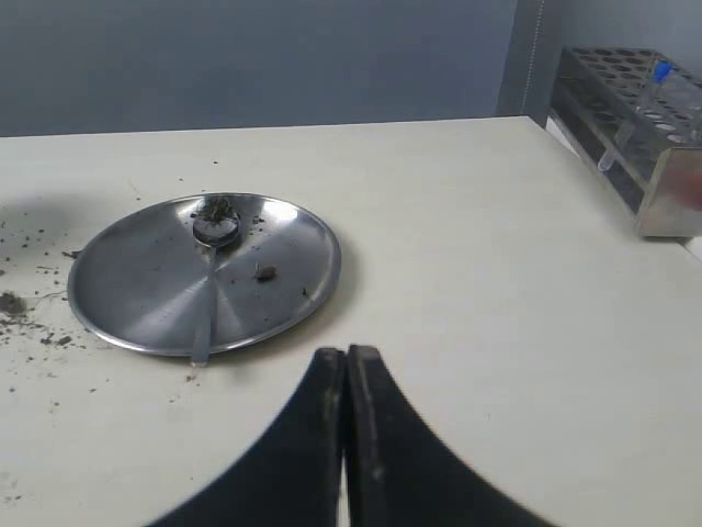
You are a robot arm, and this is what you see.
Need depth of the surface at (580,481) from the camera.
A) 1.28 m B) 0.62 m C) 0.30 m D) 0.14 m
C
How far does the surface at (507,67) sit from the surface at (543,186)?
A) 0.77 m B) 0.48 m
B
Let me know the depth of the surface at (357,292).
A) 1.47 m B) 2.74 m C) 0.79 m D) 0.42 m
D
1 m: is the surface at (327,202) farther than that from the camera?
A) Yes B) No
B
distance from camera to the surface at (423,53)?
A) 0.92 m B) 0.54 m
A
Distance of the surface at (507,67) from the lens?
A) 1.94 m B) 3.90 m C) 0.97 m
C
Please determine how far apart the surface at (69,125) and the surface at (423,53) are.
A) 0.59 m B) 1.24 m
A
